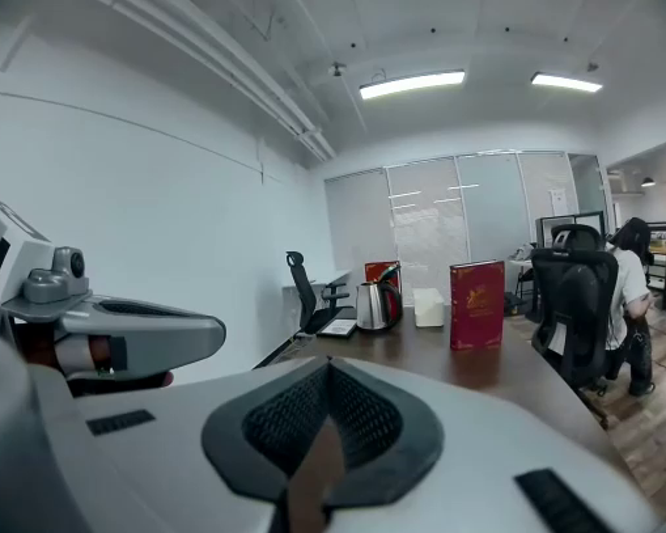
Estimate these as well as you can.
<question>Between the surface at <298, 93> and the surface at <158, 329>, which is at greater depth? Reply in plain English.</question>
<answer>Ranking the surface at <298, 93> and the surface at <158, 329> by depth, the farther comes out as the surface at <298, 93>.</answer>
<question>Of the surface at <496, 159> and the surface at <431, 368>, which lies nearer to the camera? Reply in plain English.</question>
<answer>Between the surface at <496, 159> and the surface at <431, 368>, the one more in the foreground is the surface at <431, 368>.</answer>
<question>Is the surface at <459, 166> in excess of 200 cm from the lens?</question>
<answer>Yes.</answer>
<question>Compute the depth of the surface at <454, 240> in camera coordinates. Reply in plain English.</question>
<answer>The surface at <454, 240> sits 274 cm from the camera.</answer>
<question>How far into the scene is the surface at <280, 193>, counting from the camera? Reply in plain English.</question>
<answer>The surface at <280, 193> has a depth from the camera of 250 cm.</answer>
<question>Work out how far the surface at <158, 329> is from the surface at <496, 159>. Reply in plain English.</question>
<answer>As the crow flies, the surface at <158, 329> to the surface at <496, 159> is 387 cm.</answer>
